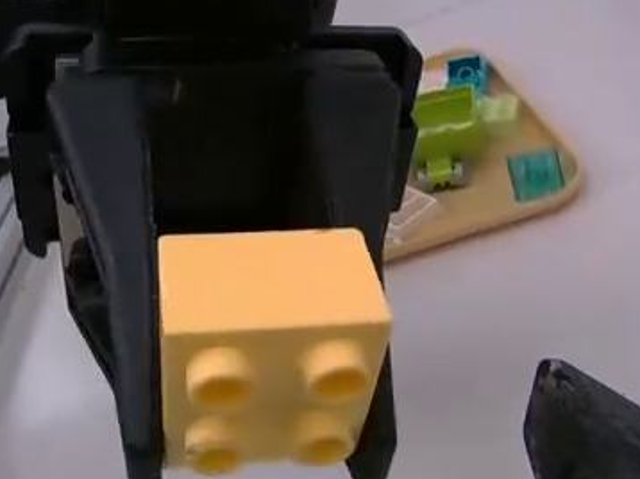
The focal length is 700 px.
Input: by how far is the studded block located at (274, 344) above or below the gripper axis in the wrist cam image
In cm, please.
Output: 0.7 cm up
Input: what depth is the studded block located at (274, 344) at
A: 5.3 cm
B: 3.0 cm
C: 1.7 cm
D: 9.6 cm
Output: D
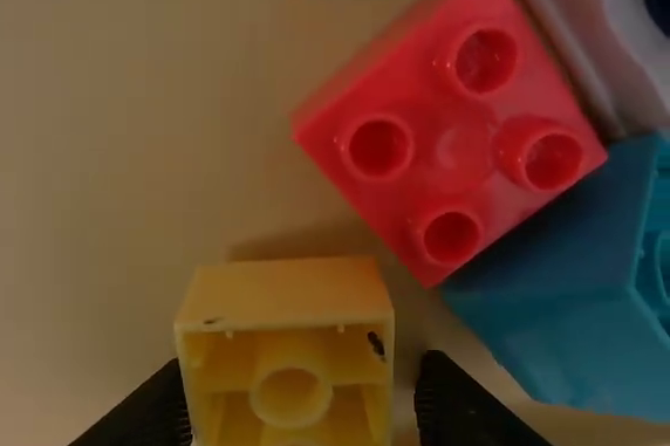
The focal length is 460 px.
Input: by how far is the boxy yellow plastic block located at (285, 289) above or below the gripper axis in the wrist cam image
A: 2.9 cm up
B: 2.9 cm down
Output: A
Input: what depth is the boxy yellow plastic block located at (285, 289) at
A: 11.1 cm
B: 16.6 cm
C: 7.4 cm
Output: C
